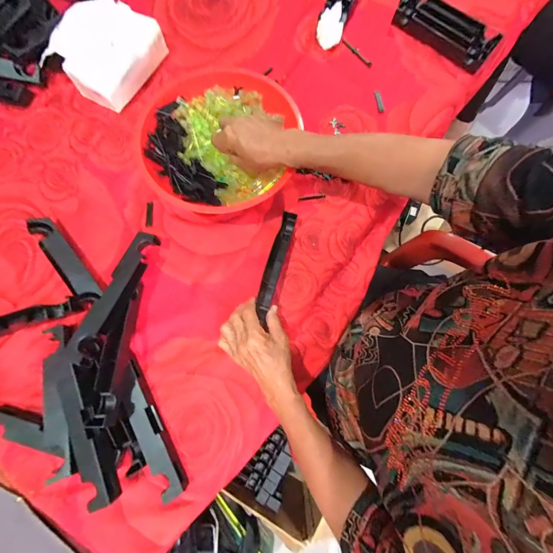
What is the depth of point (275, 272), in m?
0.407
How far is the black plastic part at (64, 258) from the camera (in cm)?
41.6
